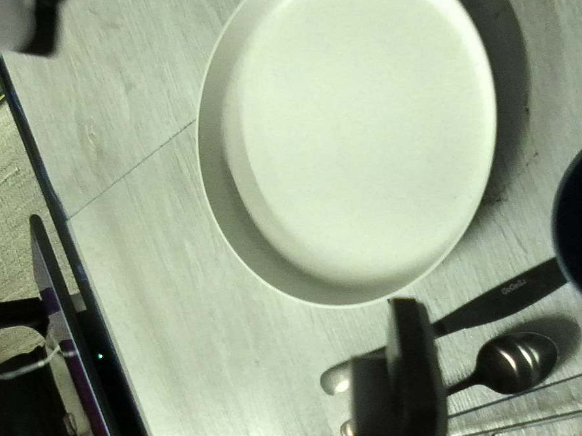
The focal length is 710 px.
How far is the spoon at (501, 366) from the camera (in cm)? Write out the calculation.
Real span ≈ 4.0 cm
Endpoints: (501, 335), (502, 394)
Span in the image = √((502 − 501)² + (394 − 335)²) = 59 px
Depth = focal length × real span / span in the image = 710 × 4.0 / 59 = 48.1 cm
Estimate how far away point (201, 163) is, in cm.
56.8
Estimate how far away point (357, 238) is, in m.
0.528
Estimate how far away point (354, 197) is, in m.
0.524
